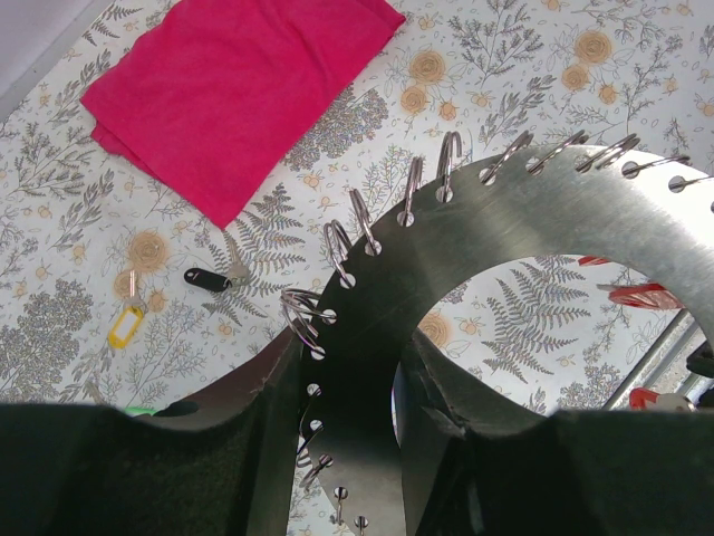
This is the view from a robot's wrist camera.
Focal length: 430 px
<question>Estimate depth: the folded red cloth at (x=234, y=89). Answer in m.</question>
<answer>0.463 m</answer>
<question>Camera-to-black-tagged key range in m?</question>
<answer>0.453 m</answer>
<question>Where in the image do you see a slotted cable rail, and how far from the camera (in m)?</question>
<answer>I'd need a view that shows the slotted cable rail, and this one doesn't.</answer>
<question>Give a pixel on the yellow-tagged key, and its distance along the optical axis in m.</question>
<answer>(x=125, y=326), 0.459 m</answer>
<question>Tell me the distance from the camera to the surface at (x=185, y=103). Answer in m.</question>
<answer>0.461 m</answer>
